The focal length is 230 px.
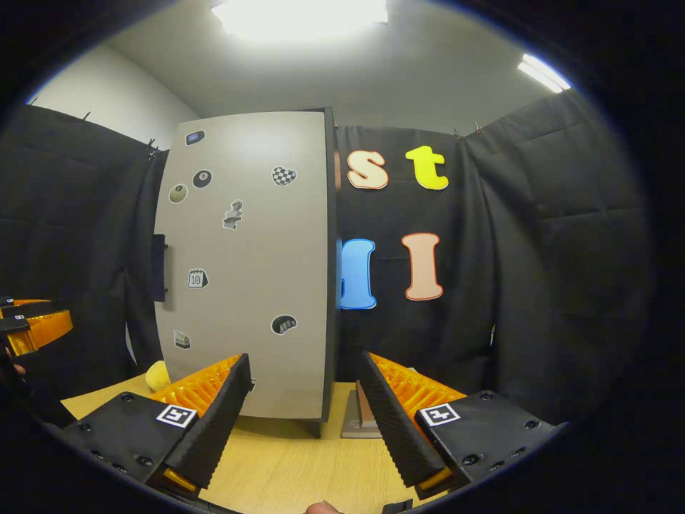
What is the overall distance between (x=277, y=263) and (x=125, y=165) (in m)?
1.070

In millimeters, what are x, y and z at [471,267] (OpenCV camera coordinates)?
(549, 45, 851)

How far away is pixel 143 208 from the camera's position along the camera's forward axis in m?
0.647

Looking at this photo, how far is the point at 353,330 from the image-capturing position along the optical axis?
0.856 m

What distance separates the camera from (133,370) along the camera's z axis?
51.7 cm

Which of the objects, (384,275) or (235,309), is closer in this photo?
(235,309)

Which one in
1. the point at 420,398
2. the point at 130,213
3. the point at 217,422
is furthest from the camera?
the point at 130,213

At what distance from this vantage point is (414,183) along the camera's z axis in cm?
93.9

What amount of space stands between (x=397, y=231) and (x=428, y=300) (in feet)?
1.124

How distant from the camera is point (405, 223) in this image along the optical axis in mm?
913

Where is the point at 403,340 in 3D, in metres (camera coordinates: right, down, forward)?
(0.264, 0.386, 0.860)

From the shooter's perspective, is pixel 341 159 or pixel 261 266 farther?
pixel 341 159

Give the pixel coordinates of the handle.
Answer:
(158,267)

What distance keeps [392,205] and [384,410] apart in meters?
0.917

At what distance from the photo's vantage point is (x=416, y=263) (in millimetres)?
889

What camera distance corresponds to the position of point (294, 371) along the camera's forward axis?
23.8cm

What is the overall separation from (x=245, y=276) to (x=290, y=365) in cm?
13.3

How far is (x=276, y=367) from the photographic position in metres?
0.235
